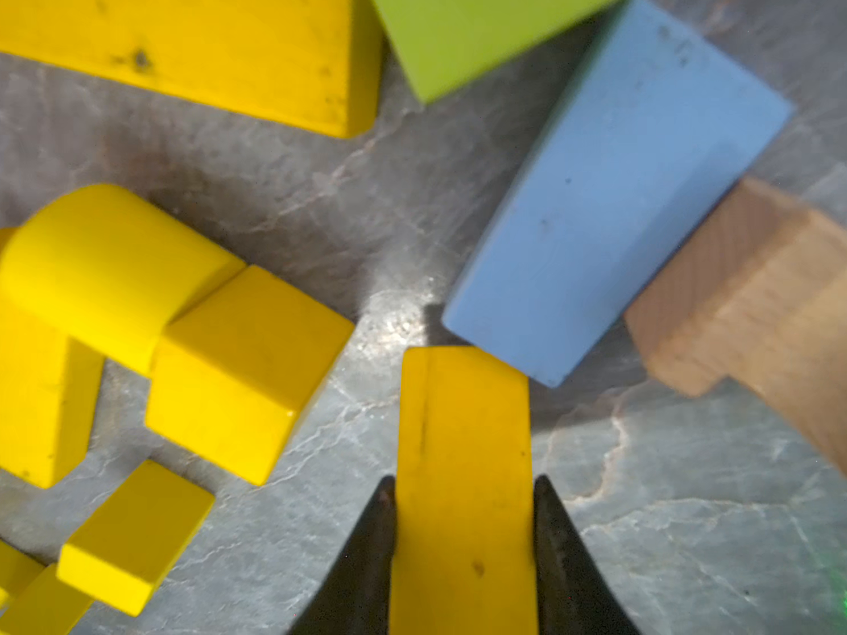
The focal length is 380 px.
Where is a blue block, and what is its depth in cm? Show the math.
Location: (662, 124)
Edge pixels: (531, 153), (676, 248)
Apparent size = √((676 − 531)² + (248 − 153)²) = 173 px
True size ≈ 2.9 cm
Distance = focal length × true size / apparent size = 380 × 2.9 / 173 = 6.4 cm
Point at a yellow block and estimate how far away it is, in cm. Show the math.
Location: (465, 555)
Edge pixels: (396, 491), (532, 491)
Apparent size = 532 − 396 = 136 px
True size ≈ 3.0 cm
Distance = focal length × true size / apparent size = 380 × 3.0 / 136 = 8.4 cm
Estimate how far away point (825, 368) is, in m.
0.074
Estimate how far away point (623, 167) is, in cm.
6.1
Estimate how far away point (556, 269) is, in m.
0.070
